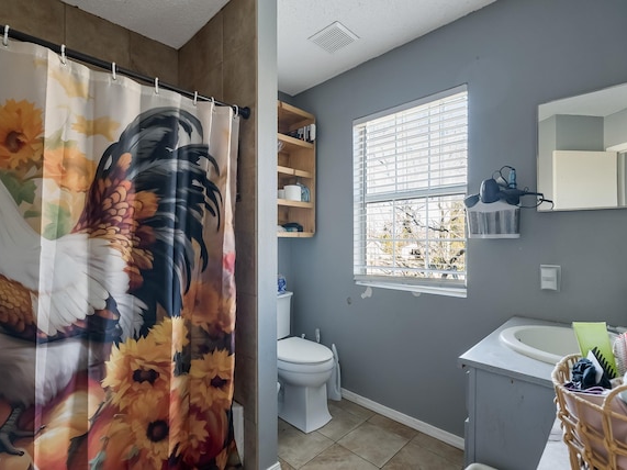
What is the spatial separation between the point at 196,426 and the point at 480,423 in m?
1.12

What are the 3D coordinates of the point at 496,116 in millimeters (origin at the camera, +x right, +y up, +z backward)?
(980, 631, -1712)

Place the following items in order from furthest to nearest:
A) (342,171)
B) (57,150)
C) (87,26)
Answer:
(342,171) > (87,26) > (57,150)

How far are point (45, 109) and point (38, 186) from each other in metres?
0.24

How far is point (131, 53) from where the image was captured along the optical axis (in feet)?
6.10

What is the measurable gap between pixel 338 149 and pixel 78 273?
1.84 meters

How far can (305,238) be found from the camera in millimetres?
2678

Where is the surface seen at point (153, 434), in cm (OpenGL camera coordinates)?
(-63, -78, -126)

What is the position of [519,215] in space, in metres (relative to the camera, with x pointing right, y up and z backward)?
(1.05, 0.10, -1.63)

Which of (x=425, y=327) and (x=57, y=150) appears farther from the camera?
(x=425, y=327)

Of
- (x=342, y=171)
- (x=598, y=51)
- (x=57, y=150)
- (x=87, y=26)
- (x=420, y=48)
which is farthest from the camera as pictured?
(x=342, y=171)

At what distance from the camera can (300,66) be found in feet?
7.69

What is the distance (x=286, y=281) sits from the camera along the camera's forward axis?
277cm

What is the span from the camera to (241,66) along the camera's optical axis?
1554 mm

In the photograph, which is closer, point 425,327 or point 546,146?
point 546,146

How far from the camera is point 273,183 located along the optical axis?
1548 millimetres

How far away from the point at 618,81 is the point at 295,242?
2138 millimetres

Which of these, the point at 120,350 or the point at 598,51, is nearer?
the point at 120,350

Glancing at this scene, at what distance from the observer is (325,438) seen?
1924mm

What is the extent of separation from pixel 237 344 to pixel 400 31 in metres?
2.04

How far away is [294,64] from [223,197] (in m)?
1.42

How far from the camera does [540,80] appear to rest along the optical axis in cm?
158

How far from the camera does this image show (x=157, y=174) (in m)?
1.26
